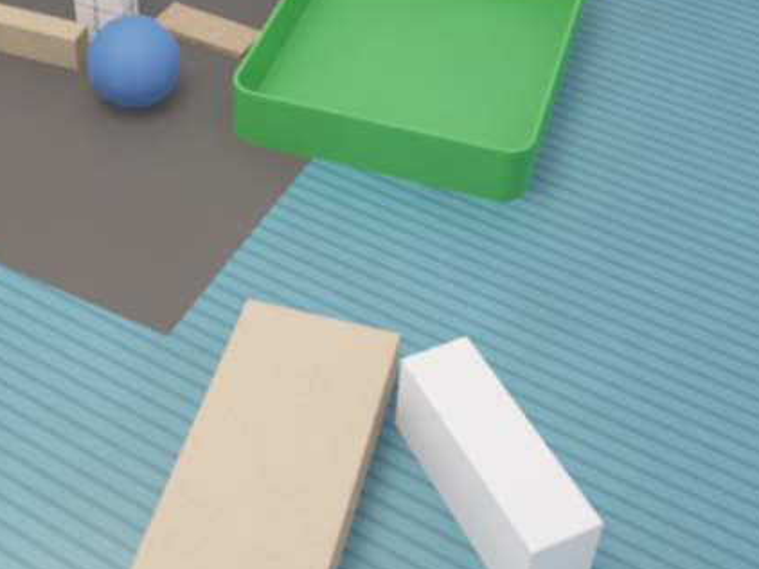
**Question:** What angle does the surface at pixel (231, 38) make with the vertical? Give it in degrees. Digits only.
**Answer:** 89

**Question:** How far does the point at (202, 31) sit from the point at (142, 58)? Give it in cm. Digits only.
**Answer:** 10.1

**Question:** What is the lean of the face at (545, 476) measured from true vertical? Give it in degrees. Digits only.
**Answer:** 90

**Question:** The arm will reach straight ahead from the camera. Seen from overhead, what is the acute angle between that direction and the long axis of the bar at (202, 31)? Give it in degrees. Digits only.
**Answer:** 67

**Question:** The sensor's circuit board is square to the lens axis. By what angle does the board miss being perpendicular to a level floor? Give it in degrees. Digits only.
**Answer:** 46

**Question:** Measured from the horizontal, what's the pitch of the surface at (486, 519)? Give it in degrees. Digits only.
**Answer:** 90

